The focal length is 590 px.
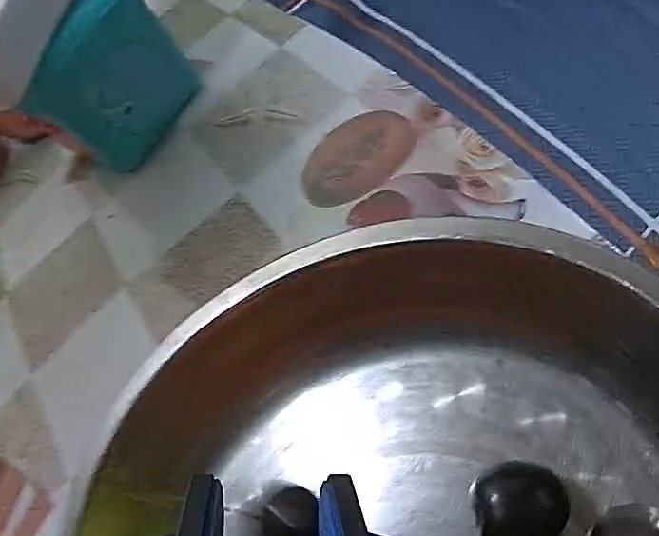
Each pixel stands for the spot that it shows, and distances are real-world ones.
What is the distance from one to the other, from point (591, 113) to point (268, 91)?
150 mm

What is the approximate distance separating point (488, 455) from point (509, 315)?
0.043 metres

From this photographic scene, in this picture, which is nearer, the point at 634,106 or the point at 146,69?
the point at 634,106

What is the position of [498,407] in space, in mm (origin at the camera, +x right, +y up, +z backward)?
(53, -42, -173)

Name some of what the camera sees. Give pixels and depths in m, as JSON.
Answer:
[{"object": "dark plum", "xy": [292, 534], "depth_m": 0.111}]

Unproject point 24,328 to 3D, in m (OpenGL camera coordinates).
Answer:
(-0.154, -0.028, -0.266)

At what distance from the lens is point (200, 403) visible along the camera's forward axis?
192mm

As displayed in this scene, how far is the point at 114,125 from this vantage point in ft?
0.863

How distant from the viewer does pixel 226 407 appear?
195 millimetres

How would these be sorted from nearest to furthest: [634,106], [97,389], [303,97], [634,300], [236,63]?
1. [634,300]
2. [634,106]
3. [97,389]
4. [303,97]
5. [236,63]

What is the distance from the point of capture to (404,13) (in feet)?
0.882

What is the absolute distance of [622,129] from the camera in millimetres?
200

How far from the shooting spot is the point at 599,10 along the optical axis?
0.230 m

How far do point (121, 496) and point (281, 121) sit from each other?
0.174m

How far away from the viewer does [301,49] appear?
281 mm

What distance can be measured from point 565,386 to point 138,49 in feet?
0.763

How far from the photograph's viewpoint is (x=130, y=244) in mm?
263

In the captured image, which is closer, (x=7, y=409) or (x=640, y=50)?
(x=640, y=50)
